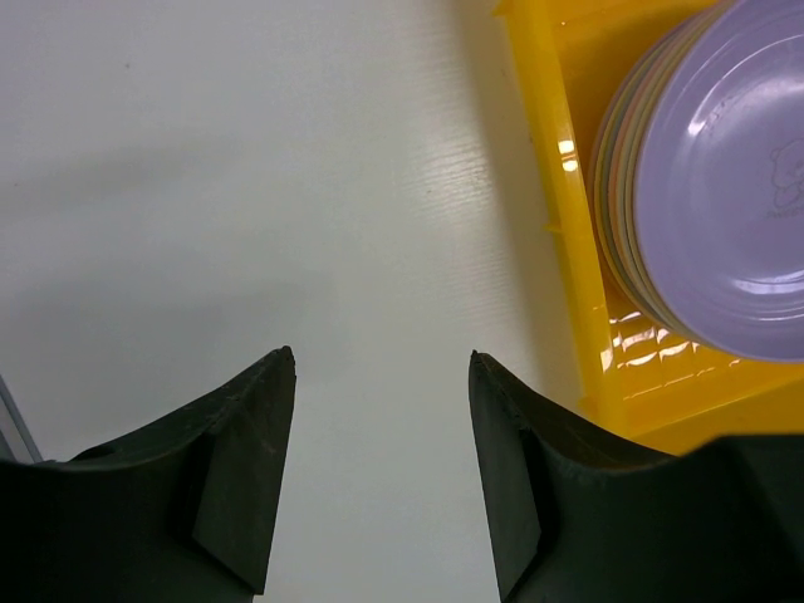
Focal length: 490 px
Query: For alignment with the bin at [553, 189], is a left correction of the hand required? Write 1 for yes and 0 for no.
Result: 0
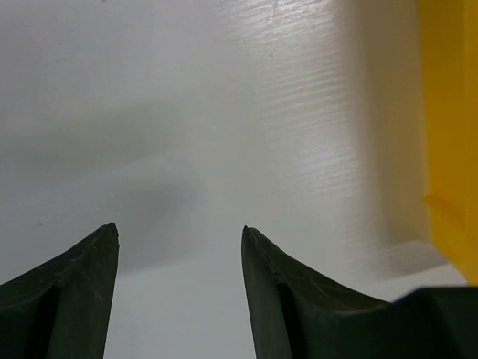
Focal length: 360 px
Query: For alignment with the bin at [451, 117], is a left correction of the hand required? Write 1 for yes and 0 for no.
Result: 0
